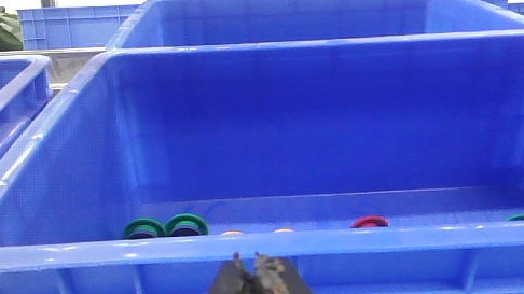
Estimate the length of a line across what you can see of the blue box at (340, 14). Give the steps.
Real size ≈ 43.1 cm
Endpoints: (124, 24), (497, 8)
Apparent size = √((497 - 124)² + (24 - 8)²) = 373 px
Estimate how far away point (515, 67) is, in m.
0.496
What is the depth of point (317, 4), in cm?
78.7
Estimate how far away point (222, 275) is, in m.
0.111
